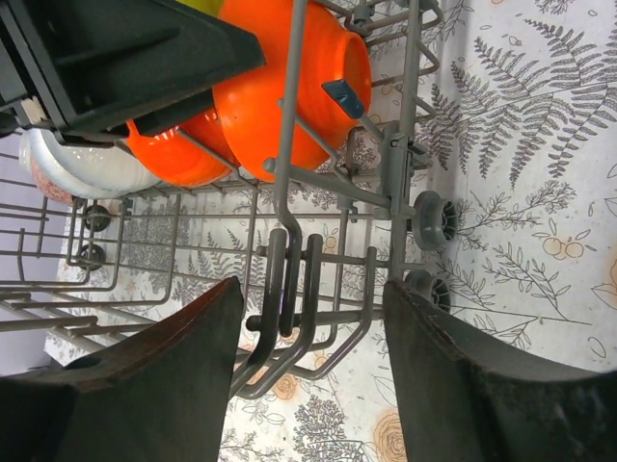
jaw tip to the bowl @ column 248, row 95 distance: 0.108 m
